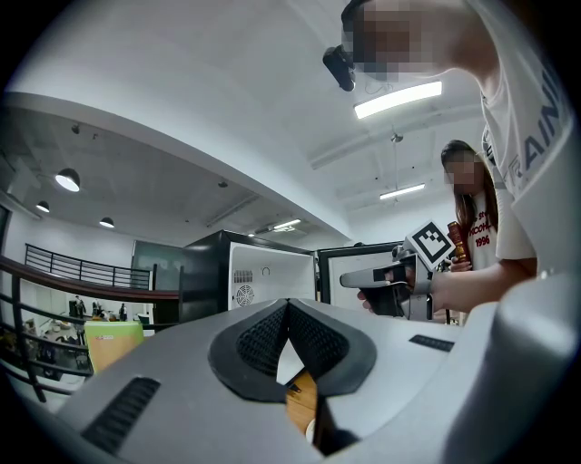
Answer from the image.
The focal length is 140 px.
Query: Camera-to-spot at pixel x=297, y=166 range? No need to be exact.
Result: 2.5 m, roughly.
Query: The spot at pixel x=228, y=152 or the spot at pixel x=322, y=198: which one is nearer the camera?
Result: Closer: the spot at pixel x=228, y=152
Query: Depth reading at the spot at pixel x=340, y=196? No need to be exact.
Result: Maybe 4.1 m.
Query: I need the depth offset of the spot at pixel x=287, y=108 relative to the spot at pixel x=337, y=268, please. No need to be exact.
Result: The spot at pixel x=287, y=108 is 1.4 m farther back.
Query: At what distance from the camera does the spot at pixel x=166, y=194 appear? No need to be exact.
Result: Maybe 2.8 m.
